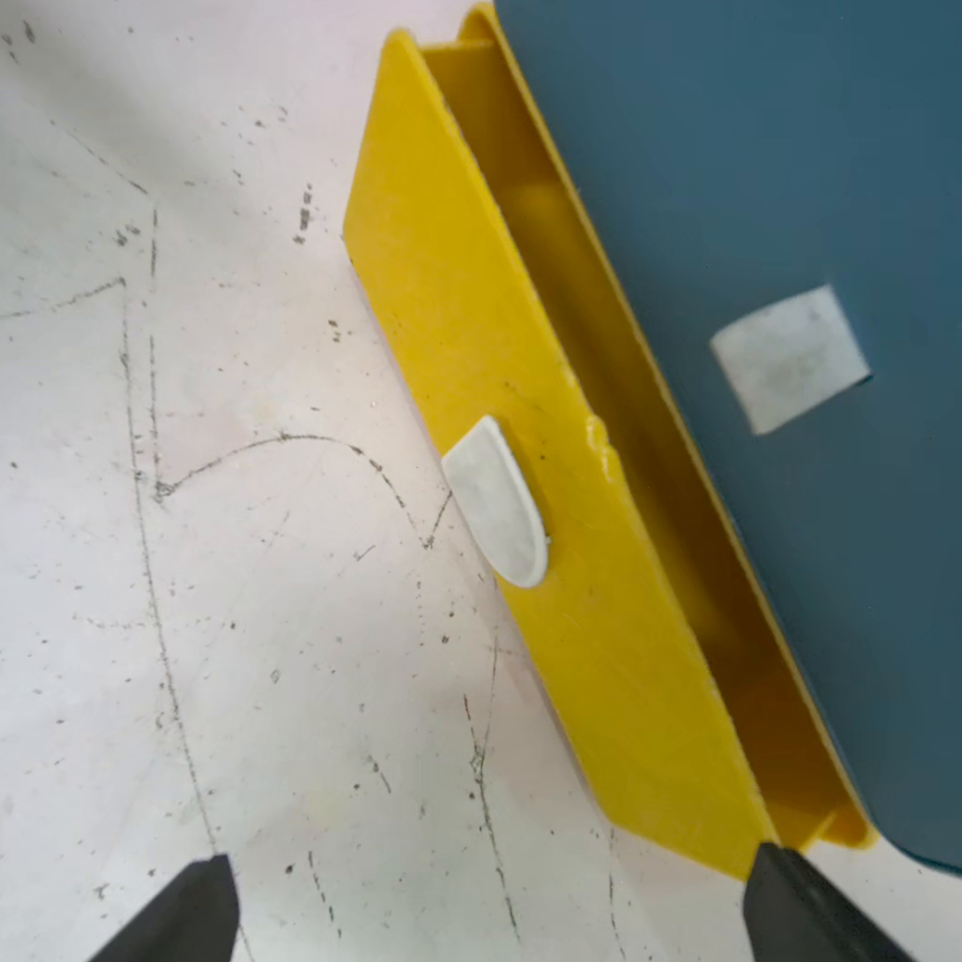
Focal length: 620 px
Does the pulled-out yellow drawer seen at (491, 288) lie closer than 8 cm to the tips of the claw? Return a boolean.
False
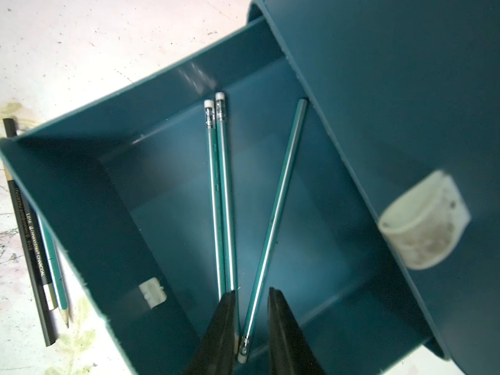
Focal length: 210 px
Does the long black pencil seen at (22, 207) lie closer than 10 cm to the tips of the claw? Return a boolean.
False
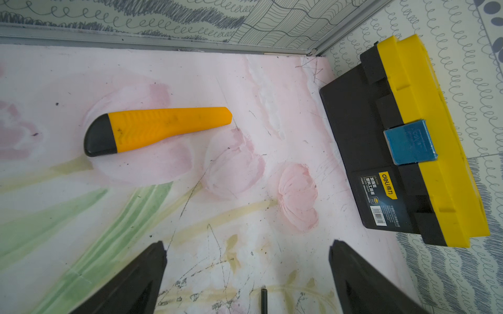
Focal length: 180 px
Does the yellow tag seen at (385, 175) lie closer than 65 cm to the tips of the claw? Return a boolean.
True
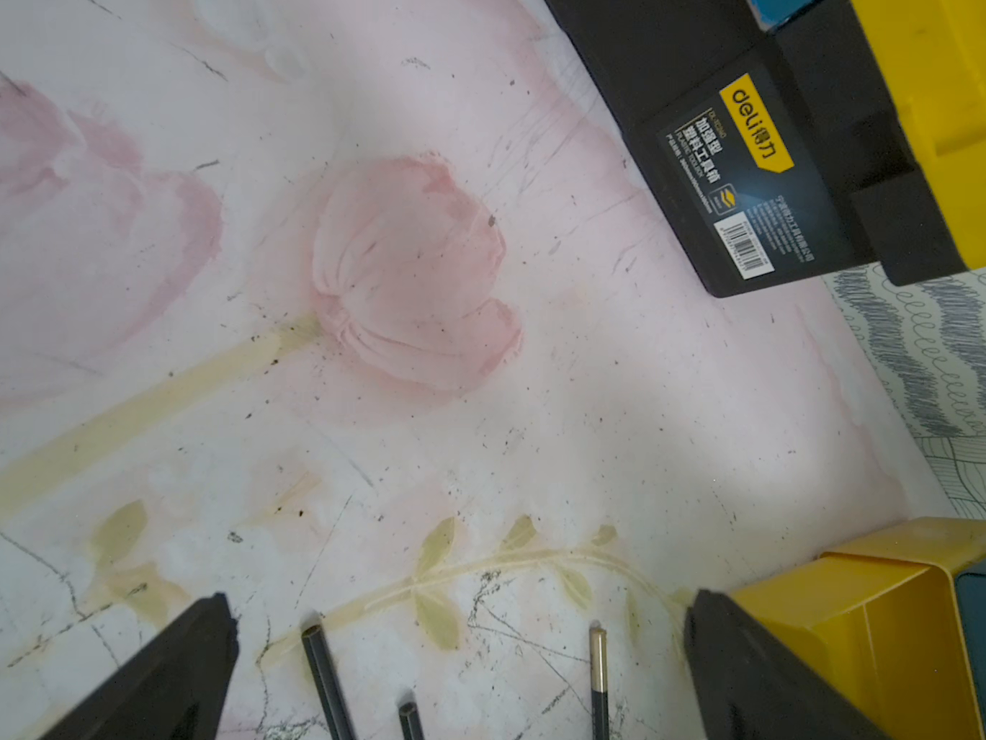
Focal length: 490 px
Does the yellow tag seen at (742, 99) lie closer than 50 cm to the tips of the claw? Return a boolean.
True
